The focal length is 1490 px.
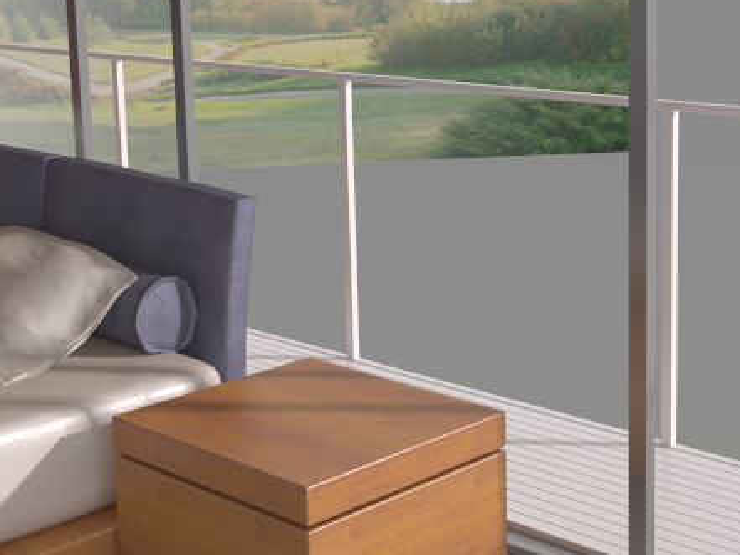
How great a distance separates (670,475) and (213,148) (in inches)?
796

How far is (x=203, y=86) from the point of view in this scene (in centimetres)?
2363

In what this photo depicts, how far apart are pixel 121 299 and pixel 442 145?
20654 mm

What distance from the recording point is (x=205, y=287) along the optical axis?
3.71 m

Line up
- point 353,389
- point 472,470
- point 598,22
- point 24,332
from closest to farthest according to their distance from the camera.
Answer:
point 472,470 → point 353,389 → point 24,332 → point 598,22

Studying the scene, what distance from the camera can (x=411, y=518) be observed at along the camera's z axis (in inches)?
119

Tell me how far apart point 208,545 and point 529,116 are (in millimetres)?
21491

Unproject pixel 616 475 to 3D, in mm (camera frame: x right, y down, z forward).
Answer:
(682, 545, 4120)

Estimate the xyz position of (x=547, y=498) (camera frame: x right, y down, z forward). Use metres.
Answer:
(0.47, 0.59, 3.98)

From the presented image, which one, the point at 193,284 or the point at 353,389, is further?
the point at 193,284

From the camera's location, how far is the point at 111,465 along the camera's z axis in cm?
338

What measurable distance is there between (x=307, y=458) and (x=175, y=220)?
1.04 metres

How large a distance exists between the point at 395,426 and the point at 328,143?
2103 centimetres

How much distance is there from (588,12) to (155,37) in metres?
6.93

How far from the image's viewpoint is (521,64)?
2391 cm

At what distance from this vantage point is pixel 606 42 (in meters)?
23.9

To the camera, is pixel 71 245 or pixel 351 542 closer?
pixel 351 542

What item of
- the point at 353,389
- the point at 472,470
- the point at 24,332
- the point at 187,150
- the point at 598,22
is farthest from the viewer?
the point at 598,22

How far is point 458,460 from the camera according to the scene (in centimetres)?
310

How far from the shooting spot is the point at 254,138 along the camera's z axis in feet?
78.4

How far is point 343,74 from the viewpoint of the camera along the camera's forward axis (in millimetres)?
5007

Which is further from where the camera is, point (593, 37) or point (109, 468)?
point (593, 37)

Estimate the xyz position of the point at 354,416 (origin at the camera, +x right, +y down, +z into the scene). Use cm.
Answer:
(-3, 29, 318)
